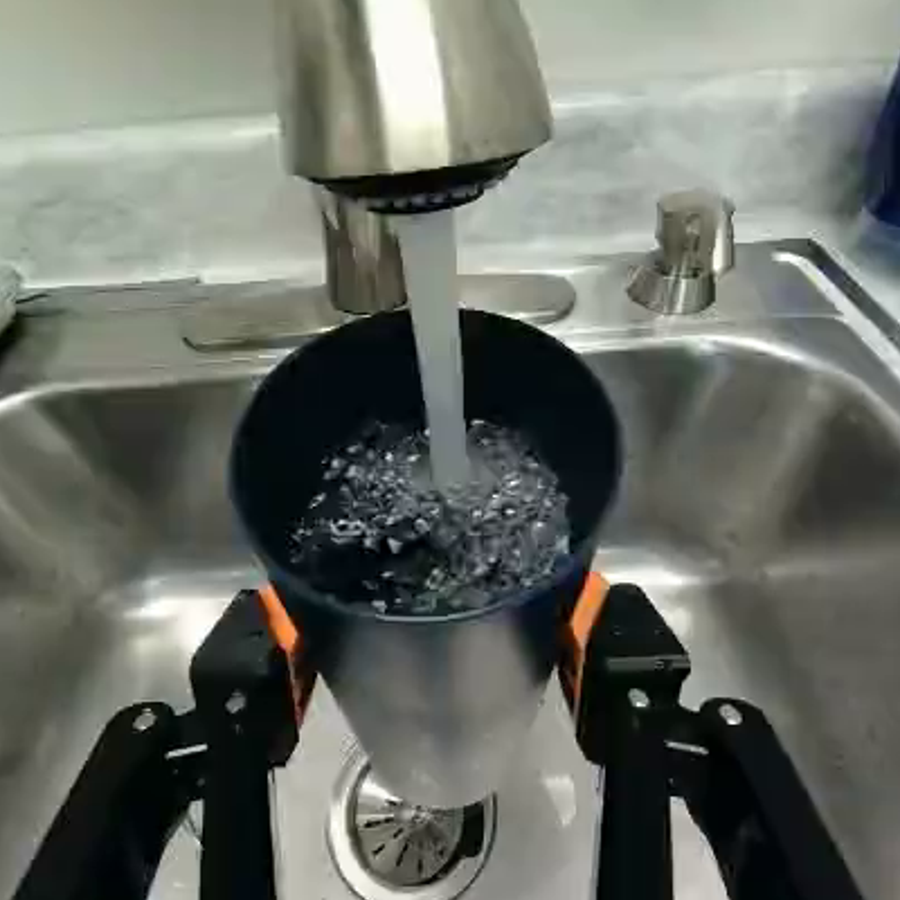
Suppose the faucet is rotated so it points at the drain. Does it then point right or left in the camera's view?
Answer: left
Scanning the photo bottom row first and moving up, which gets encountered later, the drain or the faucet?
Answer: the faucet
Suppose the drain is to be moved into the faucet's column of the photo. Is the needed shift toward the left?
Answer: no
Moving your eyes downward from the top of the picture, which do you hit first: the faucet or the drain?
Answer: the faucet
